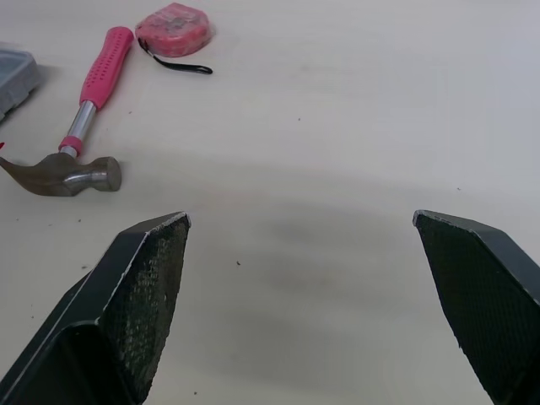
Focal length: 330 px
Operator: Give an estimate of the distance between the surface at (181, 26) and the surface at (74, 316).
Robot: 11.1 inches.
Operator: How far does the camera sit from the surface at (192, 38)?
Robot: 10.9 inches.
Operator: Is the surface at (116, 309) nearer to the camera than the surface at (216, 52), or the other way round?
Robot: The surface at (116, 309).
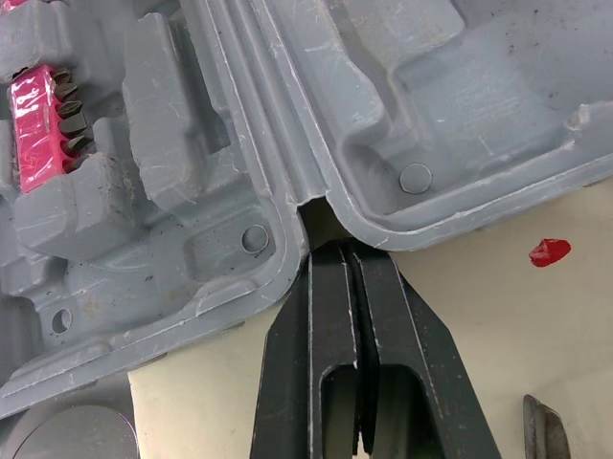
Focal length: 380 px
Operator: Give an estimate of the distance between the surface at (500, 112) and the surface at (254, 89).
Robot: 2.8 inches.
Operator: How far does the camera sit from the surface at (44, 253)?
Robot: 5.4 inches.
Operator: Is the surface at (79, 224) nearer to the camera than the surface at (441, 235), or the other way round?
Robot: The surface at (441, 235).
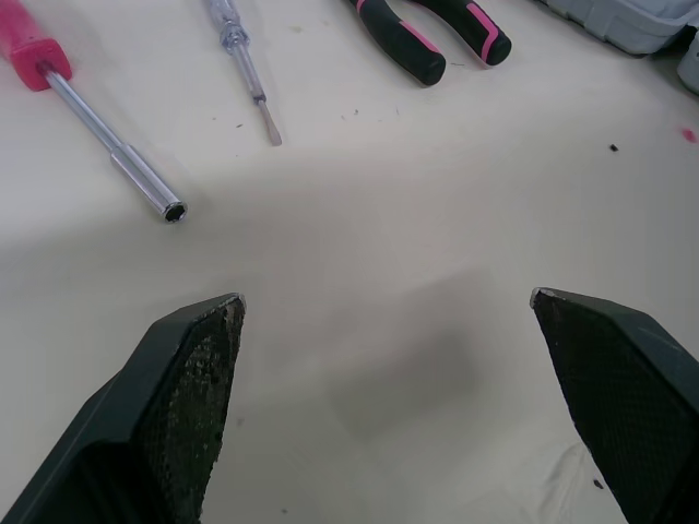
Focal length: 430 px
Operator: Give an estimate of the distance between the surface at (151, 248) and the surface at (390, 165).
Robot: 3.4 inches.
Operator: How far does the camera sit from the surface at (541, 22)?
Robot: 9.1 inches.
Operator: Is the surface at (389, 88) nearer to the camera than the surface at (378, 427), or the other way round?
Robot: The surface at (378, 427).
